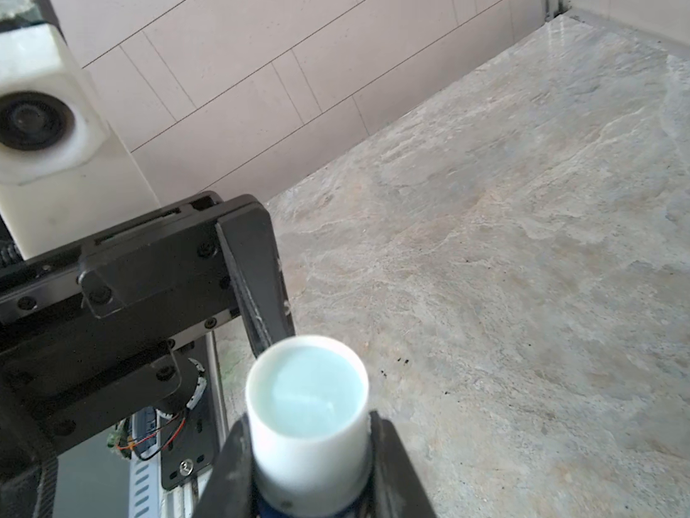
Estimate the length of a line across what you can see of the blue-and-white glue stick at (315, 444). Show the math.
Actual span ≈ 2.1 cm
Opposite edges: (252, 447), (370, 442)
Apparent span = √((370 - 252)² + (447 - 442)²) = 118 px
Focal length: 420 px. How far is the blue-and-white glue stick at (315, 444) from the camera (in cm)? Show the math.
Distance = focal length × actual span / apparent span = 420 × 2.1 / 118 = 7.5 cm
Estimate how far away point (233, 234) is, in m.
0.153
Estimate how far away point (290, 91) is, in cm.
70.6
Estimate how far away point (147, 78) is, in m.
0.630
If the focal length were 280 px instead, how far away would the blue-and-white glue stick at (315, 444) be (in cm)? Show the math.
Distance = focal length × actual span / apparent span = 280 × 2.1 / 118 = 5.0 cm
